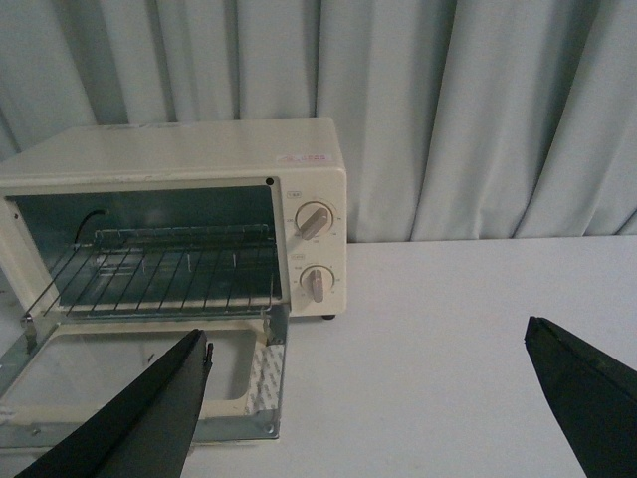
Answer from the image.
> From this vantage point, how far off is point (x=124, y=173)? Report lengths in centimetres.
37.1
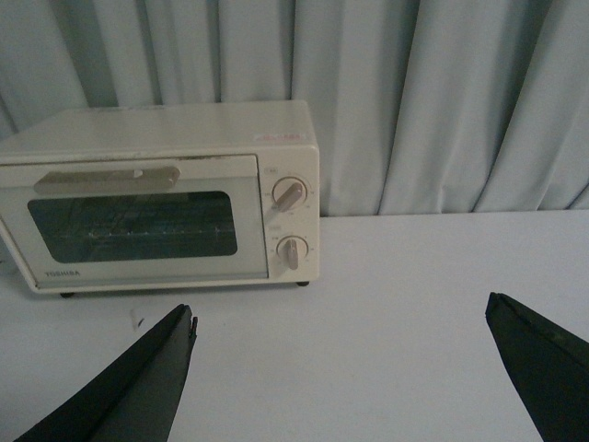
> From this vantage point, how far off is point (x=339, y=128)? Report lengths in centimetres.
55.5
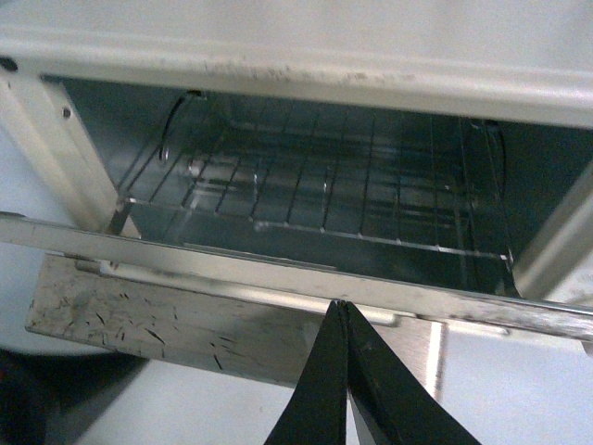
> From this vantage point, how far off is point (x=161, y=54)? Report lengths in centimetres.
14.7
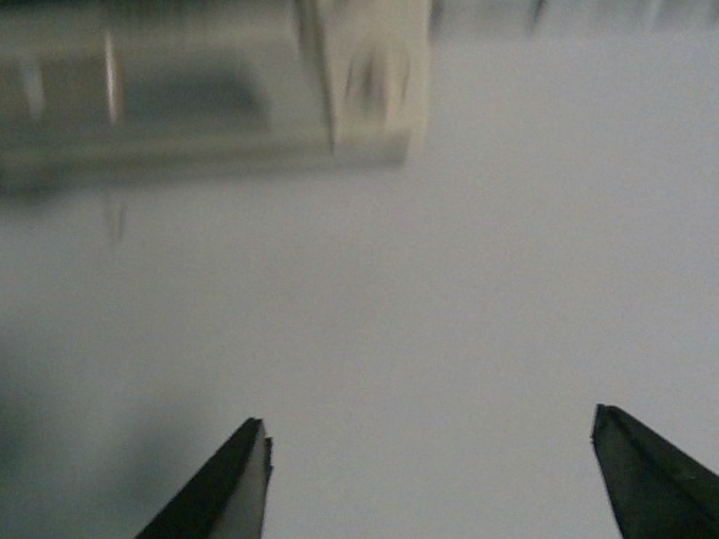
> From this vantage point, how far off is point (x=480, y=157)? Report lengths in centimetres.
37.5
